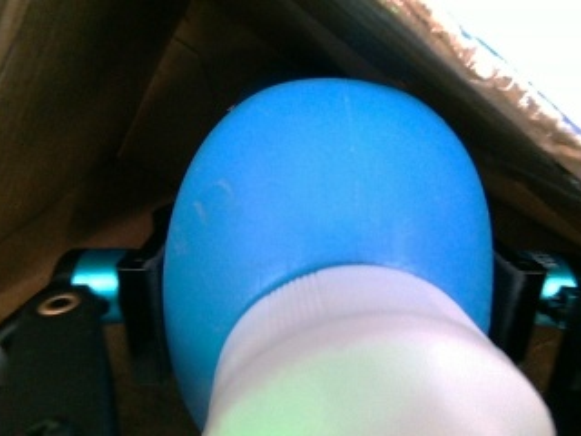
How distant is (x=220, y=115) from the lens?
0.673 ft

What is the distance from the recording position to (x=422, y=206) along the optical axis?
8.1cm

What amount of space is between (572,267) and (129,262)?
10.6 centimetres

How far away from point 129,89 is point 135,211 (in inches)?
2.06

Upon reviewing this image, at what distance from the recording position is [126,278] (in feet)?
0.293

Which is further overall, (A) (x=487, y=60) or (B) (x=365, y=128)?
(B) (x=365, y=128)

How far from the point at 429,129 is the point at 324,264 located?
0.038 m

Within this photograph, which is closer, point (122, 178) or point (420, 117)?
point (420, 117)

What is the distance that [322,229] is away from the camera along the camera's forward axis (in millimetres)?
77

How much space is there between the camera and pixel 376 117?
0.083 m

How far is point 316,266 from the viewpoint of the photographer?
7.5cm

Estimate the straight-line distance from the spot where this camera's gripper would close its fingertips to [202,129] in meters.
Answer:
0.120

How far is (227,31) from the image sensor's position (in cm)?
19.2

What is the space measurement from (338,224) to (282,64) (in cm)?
14.5

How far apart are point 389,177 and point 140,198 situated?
0.460 feet

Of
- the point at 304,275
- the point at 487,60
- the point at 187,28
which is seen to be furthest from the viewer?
the point at 187,28

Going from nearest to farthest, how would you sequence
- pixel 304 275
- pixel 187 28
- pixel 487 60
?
1. pixel 487 60
2. pixel 304 275
3. pixel 187 28

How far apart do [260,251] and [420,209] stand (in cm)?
3.3

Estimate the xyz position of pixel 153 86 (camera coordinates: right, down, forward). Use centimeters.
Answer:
(-6.9, -6.7, 19.6)

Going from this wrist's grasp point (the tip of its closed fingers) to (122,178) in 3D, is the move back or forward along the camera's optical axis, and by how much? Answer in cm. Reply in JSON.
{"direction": "forward", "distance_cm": 7.6}

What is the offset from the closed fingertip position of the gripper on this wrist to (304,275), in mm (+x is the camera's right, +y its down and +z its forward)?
(-3, 3, -38)

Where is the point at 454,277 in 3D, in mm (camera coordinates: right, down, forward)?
(34, 12, 82)

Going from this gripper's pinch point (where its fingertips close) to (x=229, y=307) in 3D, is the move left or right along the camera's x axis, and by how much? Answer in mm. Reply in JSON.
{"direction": "left", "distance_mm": 18}

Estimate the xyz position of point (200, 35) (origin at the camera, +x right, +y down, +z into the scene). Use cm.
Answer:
(-4.4, -8.9, 19.1)

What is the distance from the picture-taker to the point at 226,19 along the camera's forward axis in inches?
7.47

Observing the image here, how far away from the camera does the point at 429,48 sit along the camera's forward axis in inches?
2.12

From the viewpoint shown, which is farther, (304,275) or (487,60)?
(304,275)
